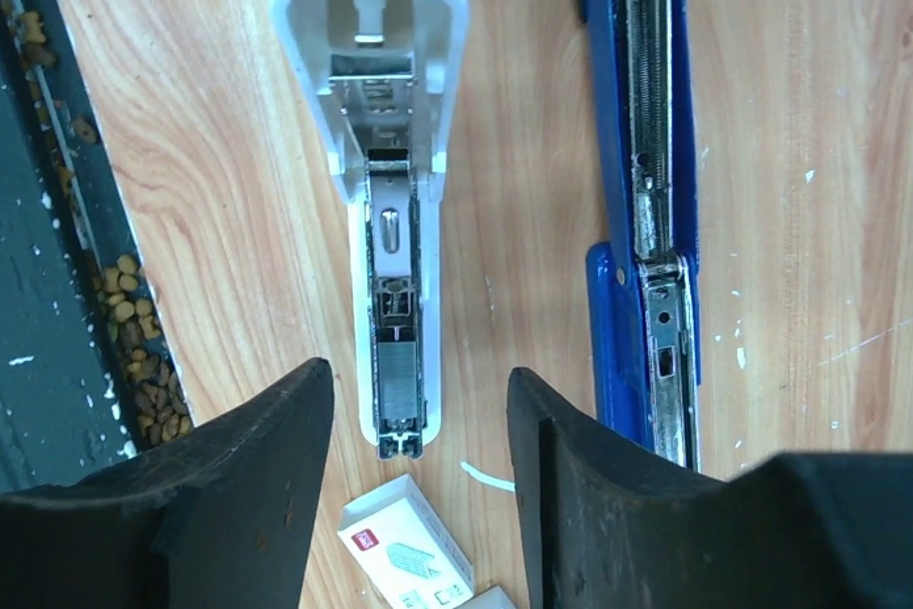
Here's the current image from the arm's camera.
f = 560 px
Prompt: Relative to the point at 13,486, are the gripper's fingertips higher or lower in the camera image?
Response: higher

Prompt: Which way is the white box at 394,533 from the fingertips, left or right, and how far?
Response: 1.1 centimeters left

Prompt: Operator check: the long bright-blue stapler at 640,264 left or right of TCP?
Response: right

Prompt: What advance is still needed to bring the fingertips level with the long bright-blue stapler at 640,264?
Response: 4.1 centimeters

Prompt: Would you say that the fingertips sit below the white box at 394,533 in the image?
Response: no

